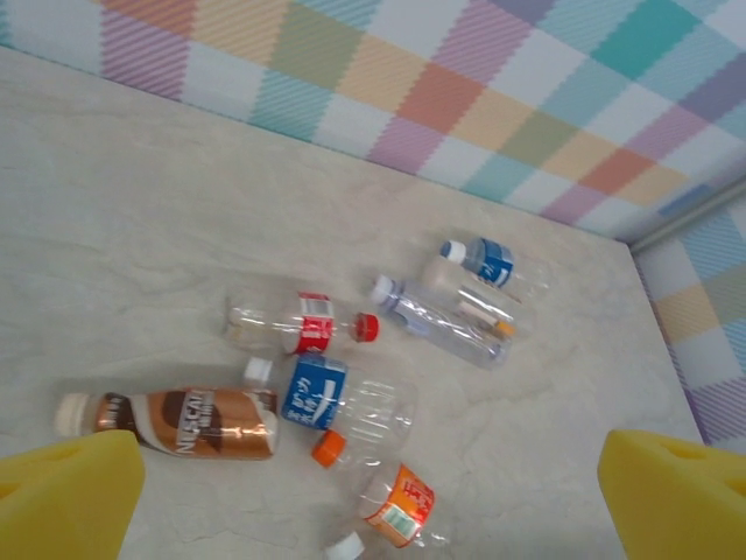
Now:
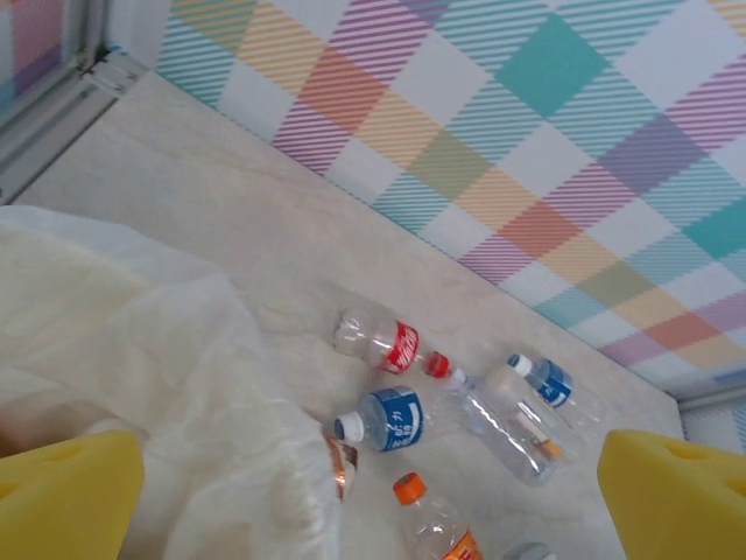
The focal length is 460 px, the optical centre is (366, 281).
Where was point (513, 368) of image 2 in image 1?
[446, 257]
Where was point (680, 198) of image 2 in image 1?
[580, 17]
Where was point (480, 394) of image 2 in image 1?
[413, 296]
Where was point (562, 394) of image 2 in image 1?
[504, 271]
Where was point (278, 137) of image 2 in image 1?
[105, 65]
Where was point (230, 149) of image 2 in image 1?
[45, 94]
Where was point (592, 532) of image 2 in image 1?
[564, 397]
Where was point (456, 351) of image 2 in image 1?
[381, 257]
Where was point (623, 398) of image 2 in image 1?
[573, 257]
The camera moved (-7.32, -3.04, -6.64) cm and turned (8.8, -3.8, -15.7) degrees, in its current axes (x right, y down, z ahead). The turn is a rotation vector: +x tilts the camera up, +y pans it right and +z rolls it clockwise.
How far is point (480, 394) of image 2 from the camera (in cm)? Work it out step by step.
In image 1: (413, 296)
Lens distortion: small
Without the rotation = (413, 296) rotated by (-8.8, 3.8, 15.7) degrees = (429, 384)
Parallax in x = 429 - 480 = -51 px
Pixels from centre = 429 - 366 = 63 px
Depth = (focal length * move right - pixels from centre * move ahead) / parallax = (460 * (-7.32) - 63 * (-6.64)) / (-51) = (-3367.2 - (-418.32)) / (-51) = -2948.88 / (-51) = 57.8 cm
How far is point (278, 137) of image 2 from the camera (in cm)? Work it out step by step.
In image 1: (105, 65)
Lens distortion: small
Without the rotation = (105, 65) rotated by (-8.8, 3.8, 15.7) degrees = (211, 99)
Parallax in x = 211 - 278 = -67 px
Pixels from centre = 211 - 366 = -155 px
Depth = (focal length * move right - pixels from centre * move ahead) / parallax = (460 * (-7.32) - (-155) * (-6.64)) / (-67) = (-3367.2 - 1029.2) / (-67) = -4396.4 / (-67) = 65.6 cm
